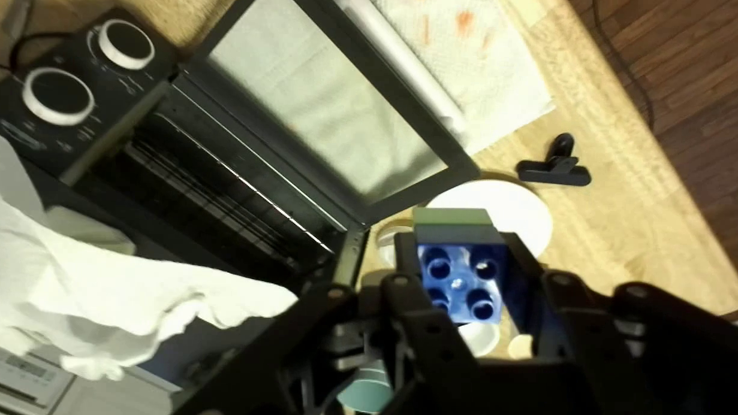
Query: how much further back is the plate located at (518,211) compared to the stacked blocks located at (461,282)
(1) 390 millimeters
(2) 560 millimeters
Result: (1)
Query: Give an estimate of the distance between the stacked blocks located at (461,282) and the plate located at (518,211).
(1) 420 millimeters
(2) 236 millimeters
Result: (1)
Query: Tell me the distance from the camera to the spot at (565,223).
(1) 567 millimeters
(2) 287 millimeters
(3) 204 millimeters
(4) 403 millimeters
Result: (1)
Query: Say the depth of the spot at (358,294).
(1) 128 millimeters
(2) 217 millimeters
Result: (1)
